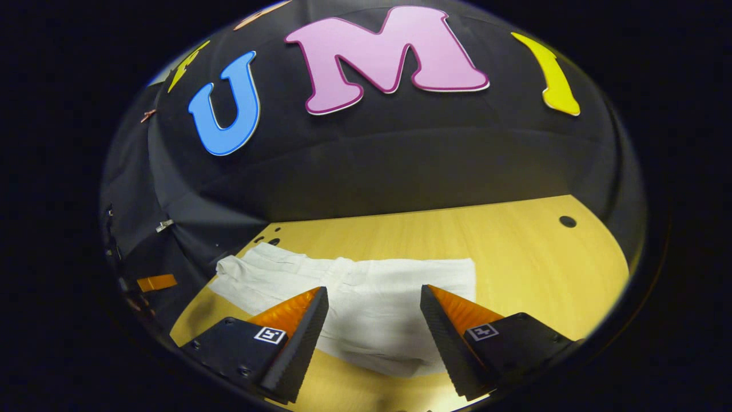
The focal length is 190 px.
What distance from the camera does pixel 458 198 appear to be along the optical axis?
436 millimetres

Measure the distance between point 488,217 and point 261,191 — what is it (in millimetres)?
645

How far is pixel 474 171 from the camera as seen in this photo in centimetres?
36.7

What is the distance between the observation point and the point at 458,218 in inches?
16.86

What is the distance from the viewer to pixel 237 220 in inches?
22.32

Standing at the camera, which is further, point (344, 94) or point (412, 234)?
point (412, 234)

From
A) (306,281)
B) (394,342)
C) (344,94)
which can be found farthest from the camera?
(306,281)

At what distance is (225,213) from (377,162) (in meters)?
0.585

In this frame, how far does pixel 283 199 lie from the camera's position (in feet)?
1.707

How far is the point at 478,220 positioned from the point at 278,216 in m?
0.620

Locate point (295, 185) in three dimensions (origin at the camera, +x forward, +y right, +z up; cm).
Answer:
(46.9, -19.3, 7.9)

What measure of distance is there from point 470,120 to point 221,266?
0.749 m

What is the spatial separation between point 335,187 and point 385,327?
374mm

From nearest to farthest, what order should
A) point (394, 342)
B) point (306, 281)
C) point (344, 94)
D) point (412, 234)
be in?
point (394, 342) → point (344, 94) → point (306, 281) → point (412, 234)

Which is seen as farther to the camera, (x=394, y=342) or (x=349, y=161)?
(x=349, y=161)

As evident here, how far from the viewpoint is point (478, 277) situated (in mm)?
257

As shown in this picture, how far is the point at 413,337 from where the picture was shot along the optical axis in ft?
0.609

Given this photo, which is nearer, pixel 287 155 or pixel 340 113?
pixel 340 113

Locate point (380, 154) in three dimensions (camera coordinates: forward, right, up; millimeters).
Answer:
(376, 29, 137)

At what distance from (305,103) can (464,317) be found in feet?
1.399

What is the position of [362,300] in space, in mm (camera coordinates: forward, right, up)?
(272, -6, -167)

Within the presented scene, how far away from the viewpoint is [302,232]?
0.546 m

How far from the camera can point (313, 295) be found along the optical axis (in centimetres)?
13.2
